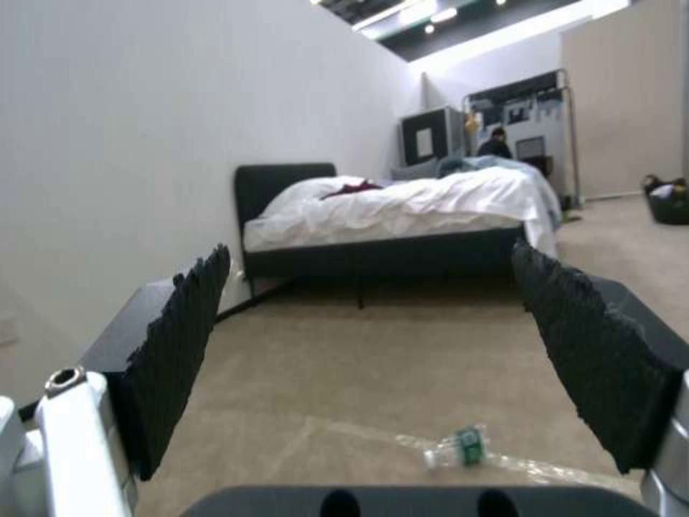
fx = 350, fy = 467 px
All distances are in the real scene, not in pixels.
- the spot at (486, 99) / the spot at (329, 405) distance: 5.19 meters
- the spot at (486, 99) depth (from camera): 5.40 meters
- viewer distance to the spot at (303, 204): 2.45 meters
